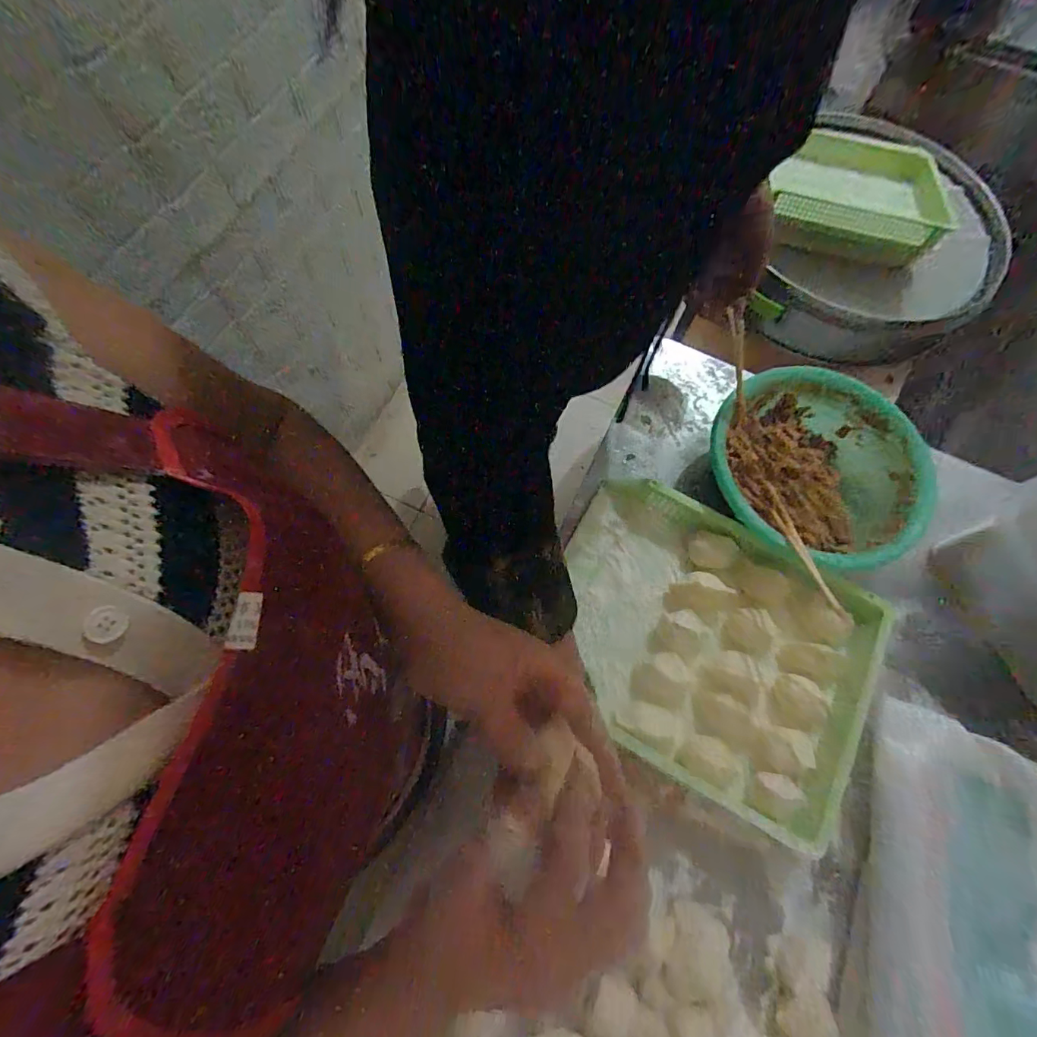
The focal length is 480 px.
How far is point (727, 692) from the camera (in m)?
0.490
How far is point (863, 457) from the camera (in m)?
0.536
